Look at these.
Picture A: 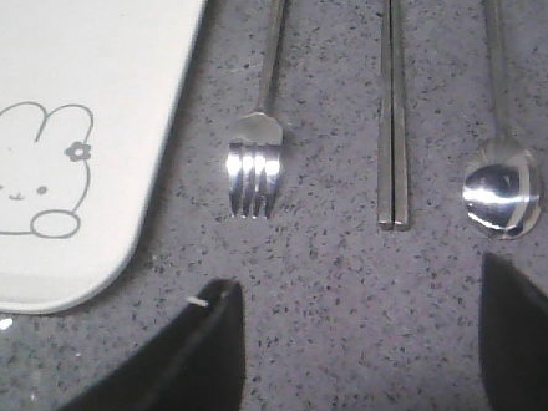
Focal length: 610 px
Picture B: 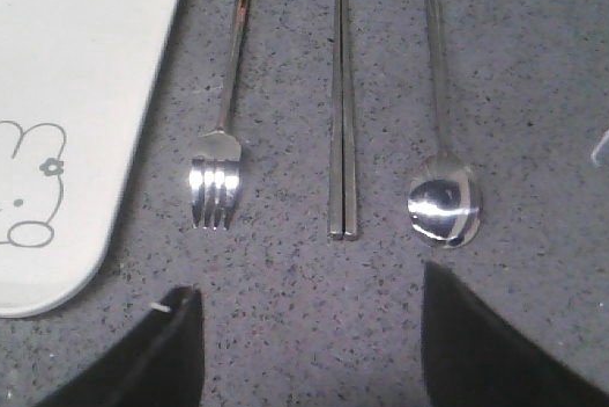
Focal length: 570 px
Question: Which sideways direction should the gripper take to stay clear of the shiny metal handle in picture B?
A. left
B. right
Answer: A

